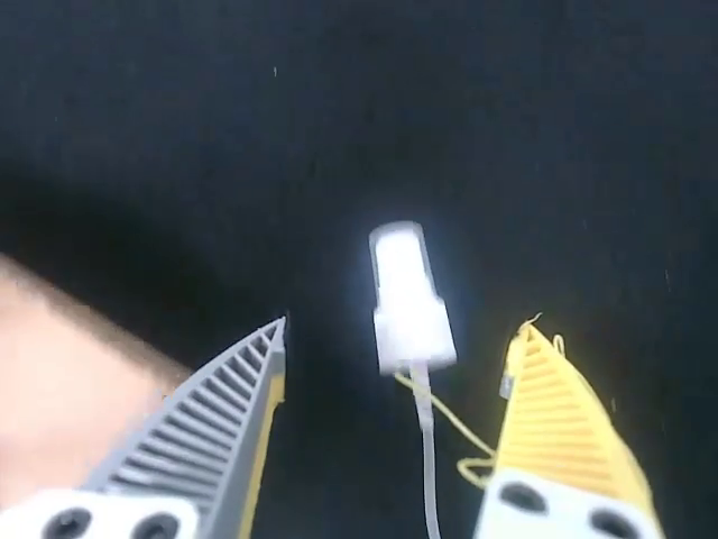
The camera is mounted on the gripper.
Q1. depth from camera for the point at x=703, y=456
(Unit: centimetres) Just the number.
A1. 15.0

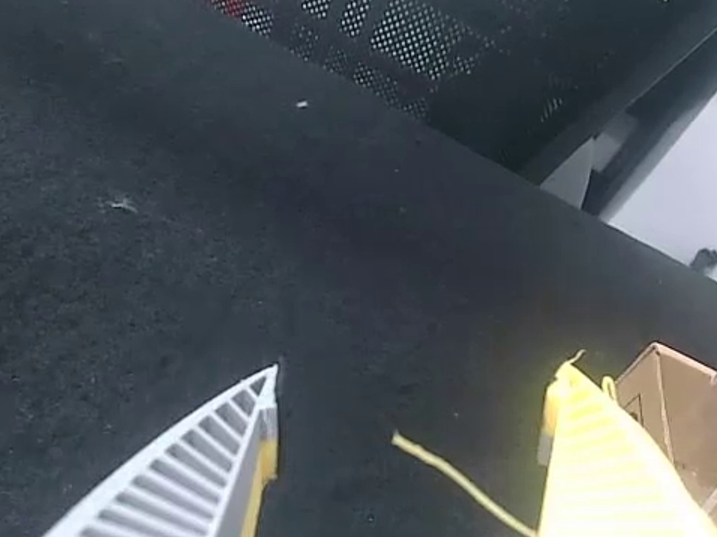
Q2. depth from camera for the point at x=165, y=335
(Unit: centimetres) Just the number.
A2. 26.5

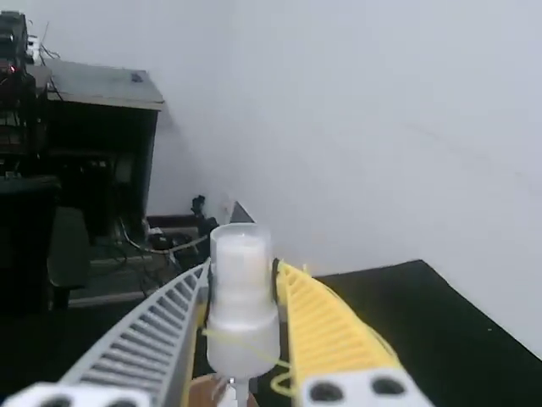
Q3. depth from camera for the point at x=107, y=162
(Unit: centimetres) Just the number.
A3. 184.4

